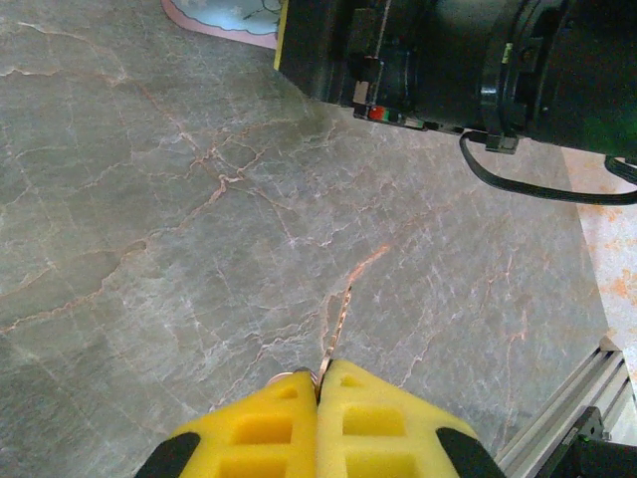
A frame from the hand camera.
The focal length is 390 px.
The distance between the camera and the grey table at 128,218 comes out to 6.8 inches.
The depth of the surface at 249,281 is 8.1 inches.
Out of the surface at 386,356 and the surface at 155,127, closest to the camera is the surface at 155,127.
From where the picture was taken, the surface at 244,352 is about 7.7 inches away.
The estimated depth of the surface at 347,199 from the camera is 10.7 inches.
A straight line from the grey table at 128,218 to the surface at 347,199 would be 5.7 inches long.
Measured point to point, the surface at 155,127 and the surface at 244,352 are 4.7 inches apart.
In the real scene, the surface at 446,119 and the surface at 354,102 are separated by 1.6 inches, point to point.
